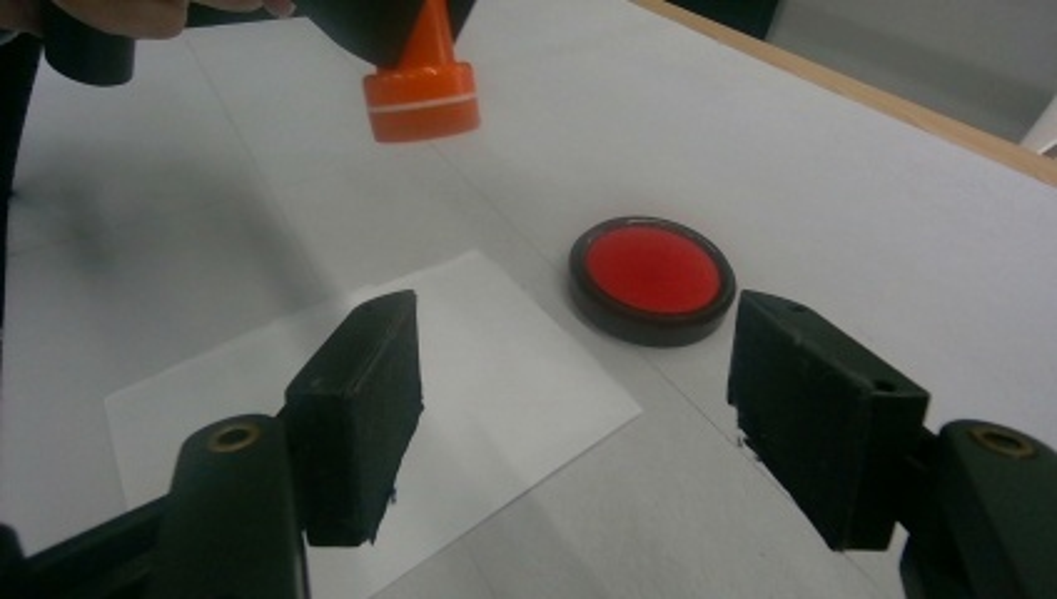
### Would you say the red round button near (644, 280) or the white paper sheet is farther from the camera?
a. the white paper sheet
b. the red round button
b.

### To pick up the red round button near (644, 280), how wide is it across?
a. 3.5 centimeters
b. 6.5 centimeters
b.

